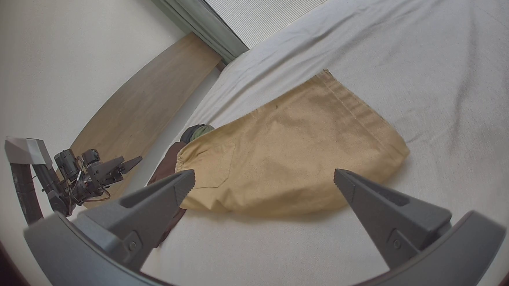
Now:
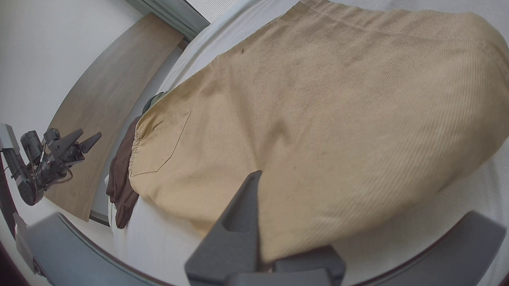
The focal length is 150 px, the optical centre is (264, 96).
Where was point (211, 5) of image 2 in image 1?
[251, 31]
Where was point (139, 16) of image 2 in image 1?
[181, 34]
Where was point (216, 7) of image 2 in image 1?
[254, 33]
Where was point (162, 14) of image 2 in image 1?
[203, 35]
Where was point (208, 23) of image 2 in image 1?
[247, 49]
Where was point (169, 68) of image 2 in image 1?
[206, 88]
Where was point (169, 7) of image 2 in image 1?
[210, 30]
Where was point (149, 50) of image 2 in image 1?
[188, 69]
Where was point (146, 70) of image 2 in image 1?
[184, 89]
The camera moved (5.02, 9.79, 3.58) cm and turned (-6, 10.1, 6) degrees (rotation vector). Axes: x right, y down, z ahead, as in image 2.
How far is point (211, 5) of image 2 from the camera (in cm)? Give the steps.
Same point in image 1: (251, 31)
Lens distortion: too large to triangulate
Estimated depth ~ 110.5 cm
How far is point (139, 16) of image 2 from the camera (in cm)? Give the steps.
Same point in image 1: (181, 34)
Lens distortion: too large to triangulate
Estimated depth ~ 99.1 cm
